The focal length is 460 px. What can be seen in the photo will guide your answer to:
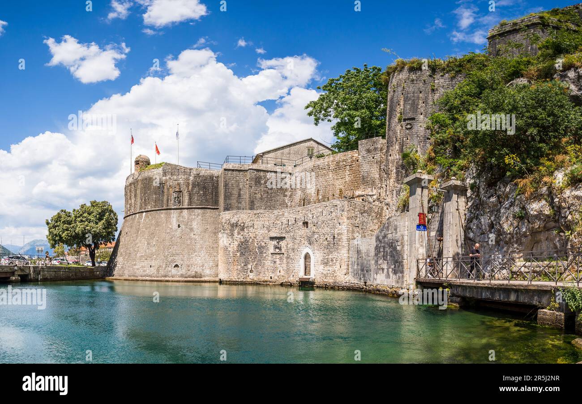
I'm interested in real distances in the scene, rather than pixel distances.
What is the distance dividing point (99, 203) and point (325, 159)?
2260 cm

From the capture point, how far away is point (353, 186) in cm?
3173

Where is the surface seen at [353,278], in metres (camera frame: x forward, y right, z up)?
(26.48, 3.65, -4.43)

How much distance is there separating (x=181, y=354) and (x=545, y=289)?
29.6 ft

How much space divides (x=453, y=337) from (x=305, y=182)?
83.3 feet

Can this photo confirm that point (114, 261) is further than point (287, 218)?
Yes

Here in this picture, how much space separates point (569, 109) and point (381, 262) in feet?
35.2

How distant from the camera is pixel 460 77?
26.9m

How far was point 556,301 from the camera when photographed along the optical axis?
1108cm

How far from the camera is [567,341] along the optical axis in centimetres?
990

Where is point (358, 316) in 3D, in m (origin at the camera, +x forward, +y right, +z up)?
(15.53, 2.31, -3.91)

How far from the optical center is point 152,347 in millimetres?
11227

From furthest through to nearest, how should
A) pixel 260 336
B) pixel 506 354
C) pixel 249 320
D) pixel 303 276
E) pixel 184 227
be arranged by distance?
pixel 184 227 > pixel 303 276 > pixel 249 320 > pixel 260 336 > pixel 506 354

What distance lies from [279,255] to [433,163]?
40.9 feet

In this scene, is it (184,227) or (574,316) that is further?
(184,227)

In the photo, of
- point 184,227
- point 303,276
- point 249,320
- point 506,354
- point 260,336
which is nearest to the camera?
point 506,354

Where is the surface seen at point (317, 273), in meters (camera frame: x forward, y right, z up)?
(28.64, 1.64, -4.51)

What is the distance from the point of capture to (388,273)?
71.8 ft

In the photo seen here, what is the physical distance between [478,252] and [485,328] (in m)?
4.50

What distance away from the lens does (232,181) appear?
121 ft

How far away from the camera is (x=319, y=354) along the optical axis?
10.2 m

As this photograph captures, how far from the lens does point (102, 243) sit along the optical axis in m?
43.8

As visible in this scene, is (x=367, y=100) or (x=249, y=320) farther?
(x=367, y=100)
